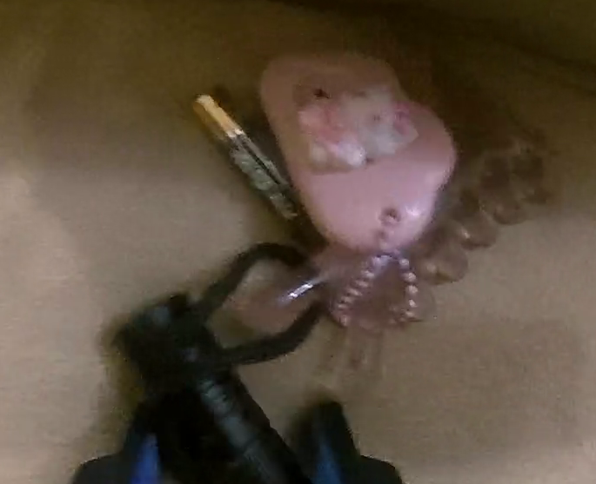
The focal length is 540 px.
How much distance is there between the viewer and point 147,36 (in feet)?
0.377

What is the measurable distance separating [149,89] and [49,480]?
0.297 ft

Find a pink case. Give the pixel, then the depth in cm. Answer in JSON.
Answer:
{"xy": [359, 157], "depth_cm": 10.9}

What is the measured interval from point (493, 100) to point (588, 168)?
0.038 meters

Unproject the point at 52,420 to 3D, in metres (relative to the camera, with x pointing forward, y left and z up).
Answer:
(0.101, 0.052, -0.038)

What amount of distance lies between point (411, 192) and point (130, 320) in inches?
2.54

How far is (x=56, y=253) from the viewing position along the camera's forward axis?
105 millimetres

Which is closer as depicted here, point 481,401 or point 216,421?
point 216,421

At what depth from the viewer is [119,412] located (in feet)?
0.344

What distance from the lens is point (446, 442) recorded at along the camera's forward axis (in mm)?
123

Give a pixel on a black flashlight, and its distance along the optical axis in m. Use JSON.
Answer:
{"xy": [220, 449], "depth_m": 0.099}

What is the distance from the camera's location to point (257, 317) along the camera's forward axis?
4.44 inches

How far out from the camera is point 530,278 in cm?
13.3

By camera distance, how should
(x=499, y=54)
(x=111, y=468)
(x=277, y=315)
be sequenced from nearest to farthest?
(x=111, y=468) < (x=277, y=315) < (x=499, y=54)

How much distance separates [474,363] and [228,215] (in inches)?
2.77

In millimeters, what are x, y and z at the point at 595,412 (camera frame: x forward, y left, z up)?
(136, -90, -48)

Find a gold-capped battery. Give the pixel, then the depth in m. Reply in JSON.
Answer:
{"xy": [242, 153], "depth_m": 0.115}

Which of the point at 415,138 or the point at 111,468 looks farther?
the point at 415,138

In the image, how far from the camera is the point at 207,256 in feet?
0.371

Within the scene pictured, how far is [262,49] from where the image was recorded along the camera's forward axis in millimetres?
121
